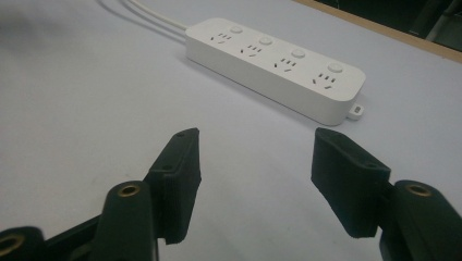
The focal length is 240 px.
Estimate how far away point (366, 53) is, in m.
0.333
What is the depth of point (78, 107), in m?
0.223
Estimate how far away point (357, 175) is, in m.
0.072
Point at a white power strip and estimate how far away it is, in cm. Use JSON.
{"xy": [313, 84], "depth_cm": 21.6}
